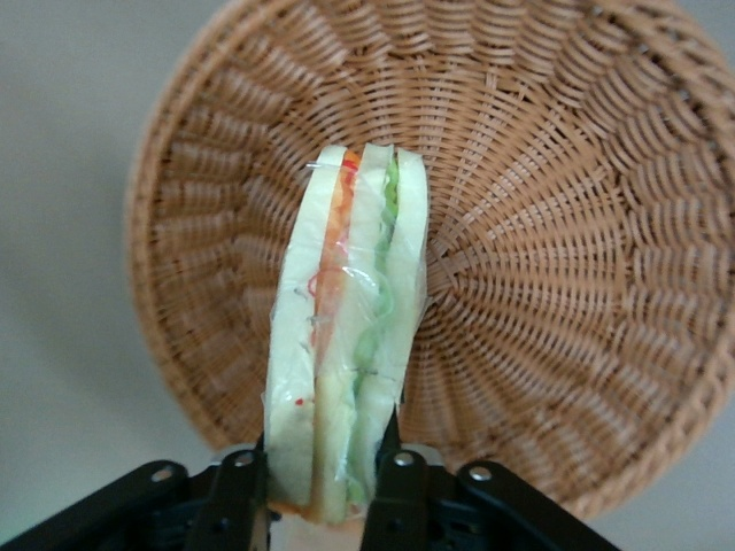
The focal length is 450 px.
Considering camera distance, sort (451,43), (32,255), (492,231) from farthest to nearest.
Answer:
(32,255) → (492,231) → (451,43)

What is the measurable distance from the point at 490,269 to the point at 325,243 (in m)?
0.130

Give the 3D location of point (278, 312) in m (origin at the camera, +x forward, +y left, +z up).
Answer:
(0.137, 0.028, -0.010)

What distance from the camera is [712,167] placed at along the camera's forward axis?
0.589 feet

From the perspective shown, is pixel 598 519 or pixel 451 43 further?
pixel 598 519

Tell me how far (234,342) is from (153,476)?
0.530 ft

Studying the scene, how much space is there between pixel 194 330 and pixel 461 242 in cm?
15.6

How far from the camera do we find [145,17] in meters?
0.254

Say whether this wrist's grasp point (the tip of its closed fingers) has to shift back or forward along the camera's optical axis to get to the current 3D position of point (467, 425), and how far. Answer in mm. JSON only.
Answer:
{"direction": "forward", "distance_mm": 100}

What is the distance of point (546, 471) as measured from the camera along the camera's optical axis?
235 millimetres

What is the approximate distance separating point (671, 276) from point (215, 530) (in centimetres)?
21.9

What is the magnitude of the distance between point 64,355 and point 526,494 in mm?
341

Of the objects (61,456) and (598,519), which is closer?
(598,519)

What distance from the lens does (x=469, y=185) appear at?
0.777ft

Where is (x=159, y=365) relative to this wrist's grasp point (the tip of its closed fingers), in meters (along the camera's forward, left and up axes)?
(0.074, 0.101, 0.007)

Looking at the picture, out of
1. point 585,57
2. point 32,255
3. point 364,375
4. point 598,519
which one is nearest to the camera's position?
point 364,375

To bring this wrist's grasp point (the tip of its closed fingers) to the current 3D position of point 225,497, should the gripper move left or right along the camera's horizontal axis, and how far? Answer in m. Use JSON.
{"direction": "left", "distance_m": 0.020}

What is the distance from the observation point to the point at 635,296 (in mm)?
228

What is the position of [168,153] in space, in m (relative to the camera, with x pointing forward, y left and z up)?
(0.214, 0.098, 0.062)

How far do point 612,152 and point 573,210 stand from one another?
32 mm

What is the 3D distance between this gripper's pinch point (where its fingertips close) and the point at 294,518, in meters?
0.193

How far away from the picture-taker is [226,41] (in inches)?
7.68

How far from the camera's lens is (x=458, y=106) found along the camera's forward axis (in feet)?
0.738

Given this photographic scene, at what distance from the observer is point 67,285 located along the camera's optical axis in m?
0.308

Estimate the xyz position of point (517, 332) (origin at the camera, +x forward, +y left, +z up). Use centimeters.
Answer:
(24.7, -8.1, -2.8)

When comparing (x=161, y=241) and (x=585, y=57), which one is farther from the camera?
(x=161, y=241)

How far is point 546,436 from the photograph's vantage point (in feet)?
0.804
